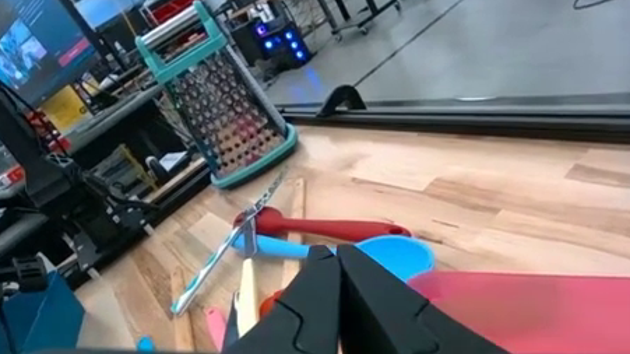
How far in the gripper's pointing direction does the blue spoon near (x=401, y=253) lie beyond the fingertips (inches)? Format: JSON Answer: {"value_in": 8.8}
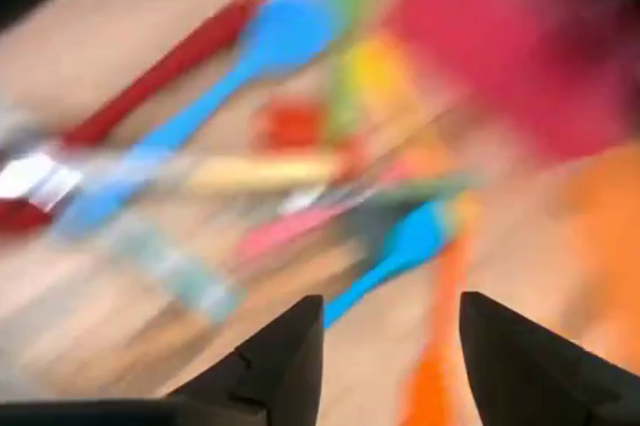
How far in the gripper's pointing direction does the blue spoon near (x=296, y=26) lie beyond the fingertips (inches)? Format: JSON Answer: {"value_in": 12.6}
